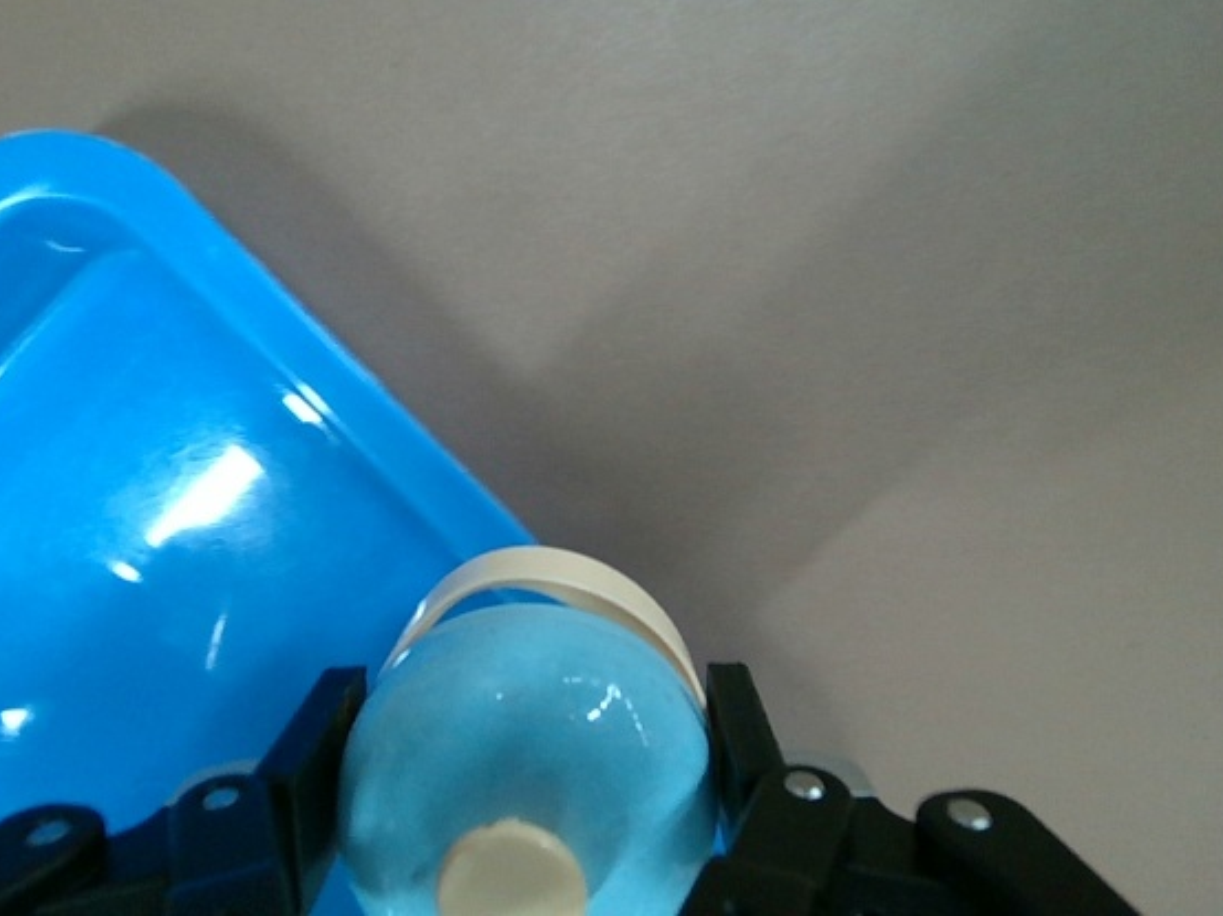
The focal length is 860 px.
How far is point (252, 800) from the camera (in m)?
0.111
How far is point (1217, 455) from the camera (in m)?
0.223
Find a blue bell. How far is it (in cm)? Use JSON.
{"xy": [541, 751], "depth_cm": 11.8}
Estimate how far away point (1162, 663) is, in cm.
23.3
